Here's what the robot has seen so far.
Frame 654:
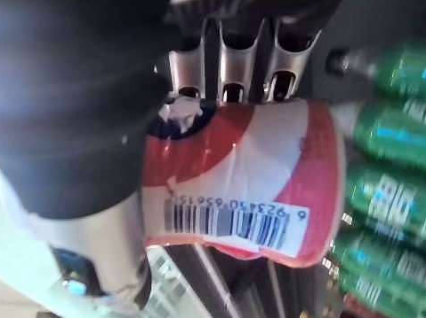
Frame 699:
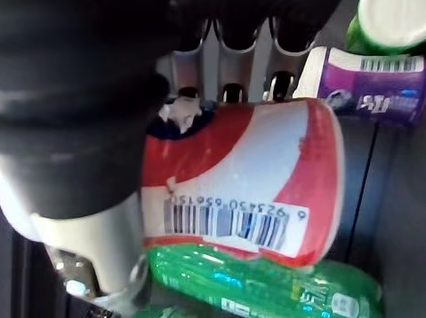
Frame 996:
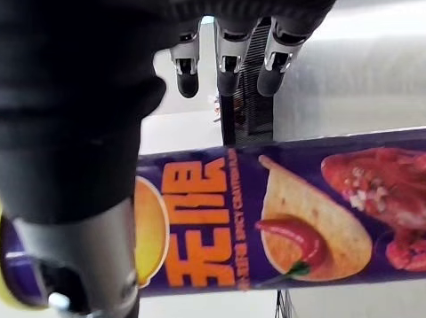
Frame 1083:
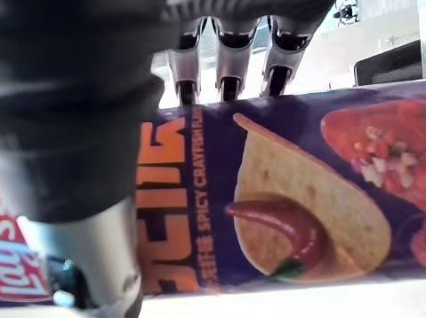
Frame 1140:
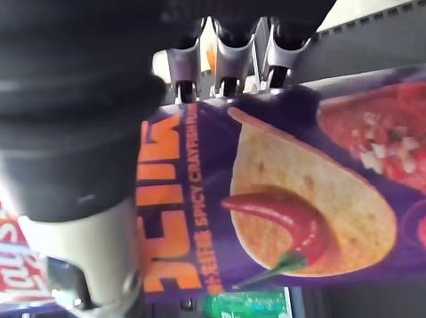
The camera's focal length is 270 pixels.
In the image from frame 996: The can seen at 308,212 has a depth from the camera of 95 millimetres.
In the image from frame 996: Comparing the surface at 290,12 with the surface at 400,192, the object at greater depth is the surface at 400,192.
